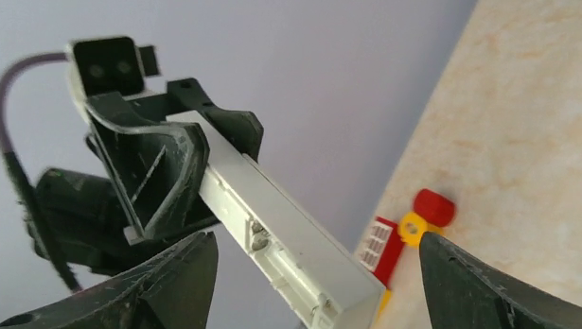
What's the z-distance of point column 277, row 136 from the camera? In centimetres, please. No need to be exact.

about 74 cm

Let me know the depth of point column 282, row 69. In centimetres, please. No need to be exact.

about 73 cm

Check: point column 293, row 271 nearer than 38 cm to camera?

yes

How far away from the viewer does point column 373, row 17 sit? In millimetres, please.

about 743 mm

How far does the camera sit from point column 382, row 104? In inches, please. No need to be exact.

about 30 in

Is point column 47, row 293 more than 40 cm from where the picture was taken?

yes

